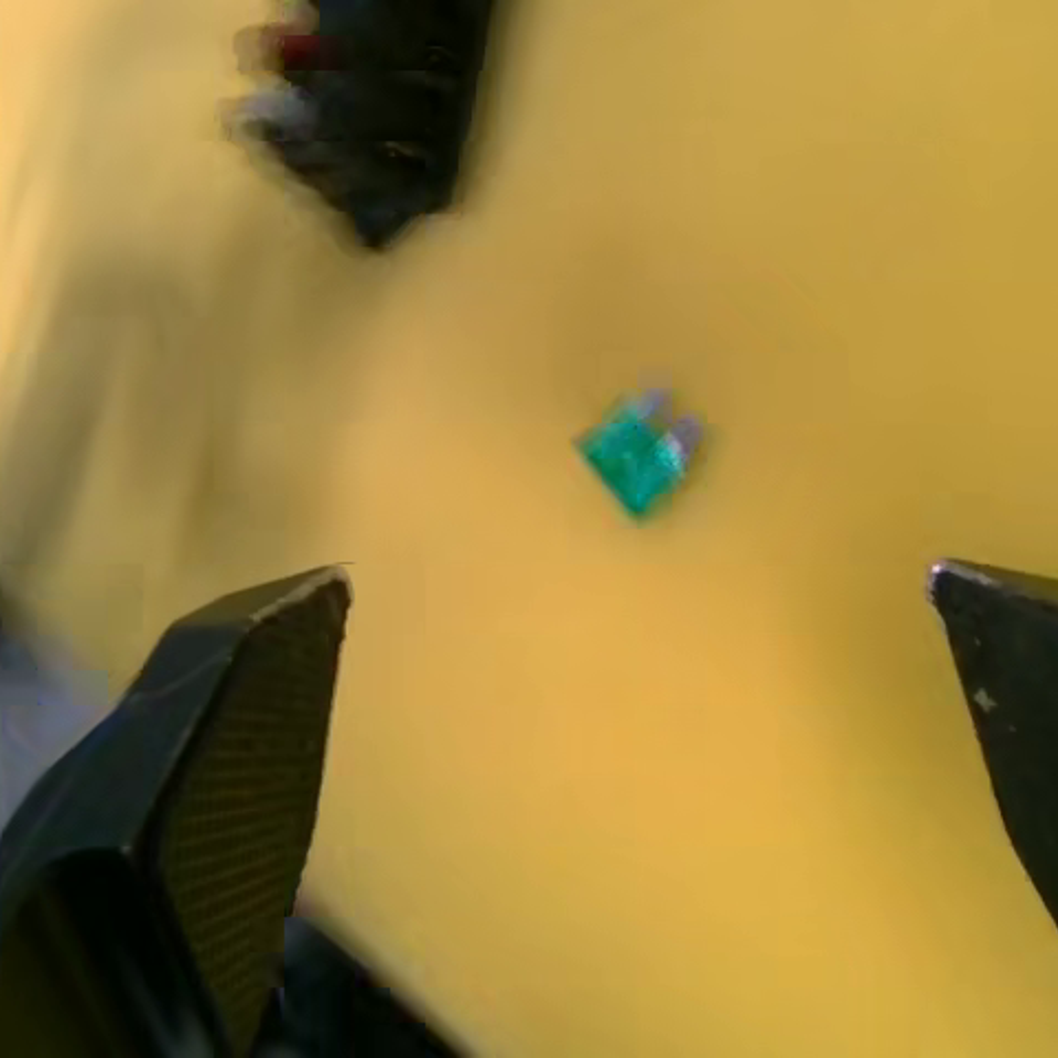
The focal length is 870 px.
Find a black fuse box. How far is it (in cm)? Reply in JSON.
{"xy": [375, 109], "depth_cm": 16.8}
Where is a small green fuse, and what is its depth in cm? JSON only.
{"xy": [635, 459], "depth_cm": 12.7}
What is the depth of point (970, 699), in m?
0.089
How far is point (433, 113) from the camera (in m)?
0.171
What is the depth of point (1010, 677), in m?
0.083
